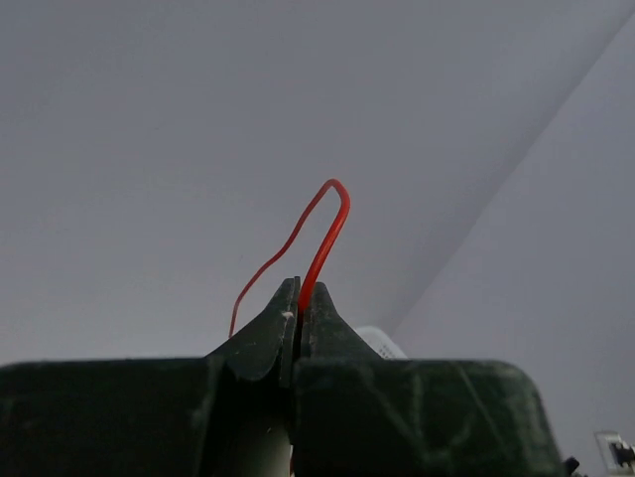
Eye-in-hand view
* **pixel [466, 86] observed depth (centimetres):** 56.2
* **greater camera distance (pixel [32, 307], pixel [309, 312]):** pixel [32, 307]
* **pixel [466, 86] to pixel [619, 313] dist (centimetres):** 47.5
